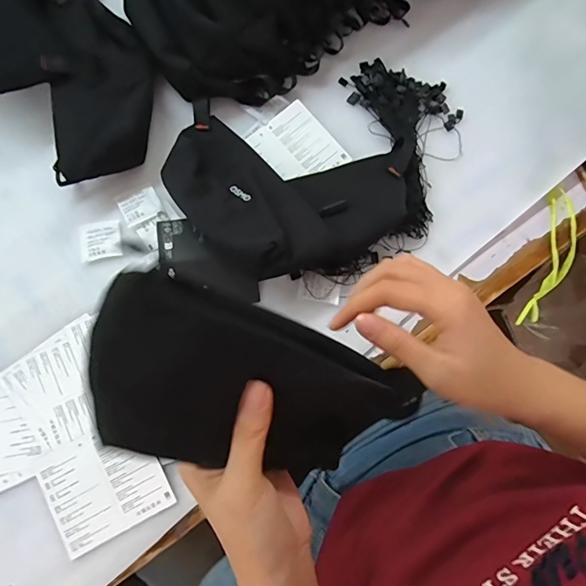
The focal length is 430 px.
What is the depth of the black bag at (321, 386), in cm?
24.2
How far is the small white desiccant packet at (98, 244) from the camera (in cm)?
43.0
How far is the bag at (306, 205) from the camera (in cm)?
41.3
